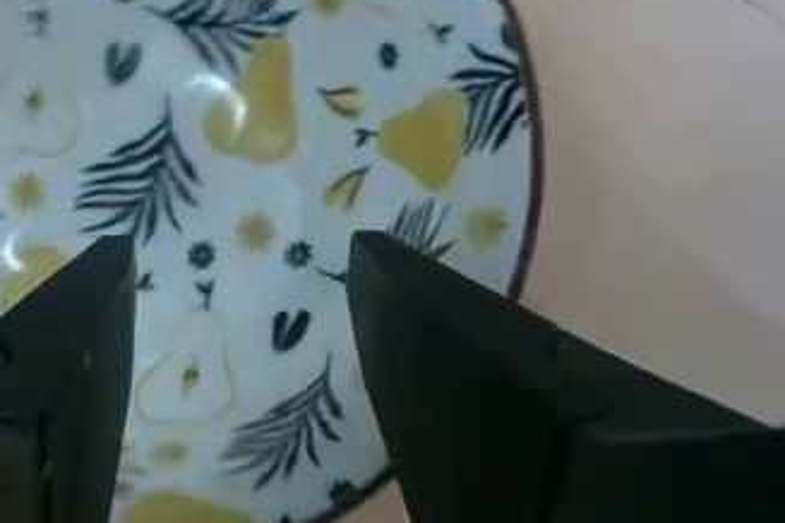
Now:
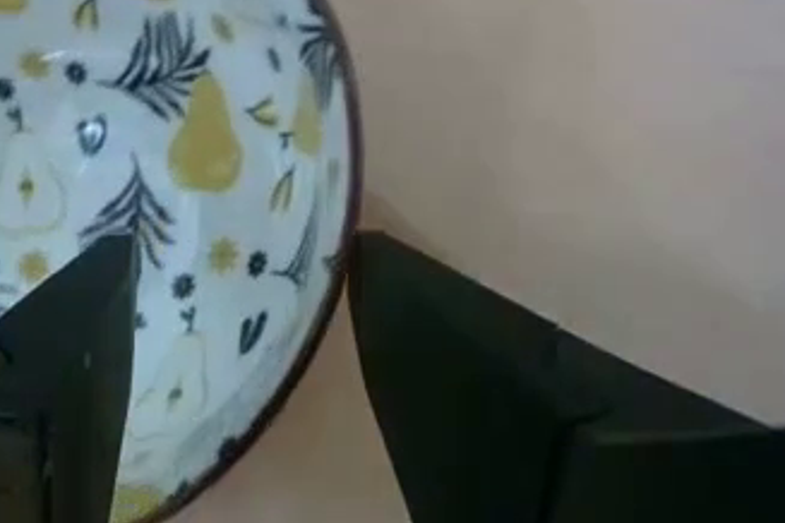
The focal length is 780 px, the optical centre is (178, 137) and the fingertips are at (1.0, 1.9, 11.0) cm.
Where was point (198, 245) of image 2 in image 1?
[225, 215]
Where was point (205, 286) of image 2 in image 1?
[228, 262]
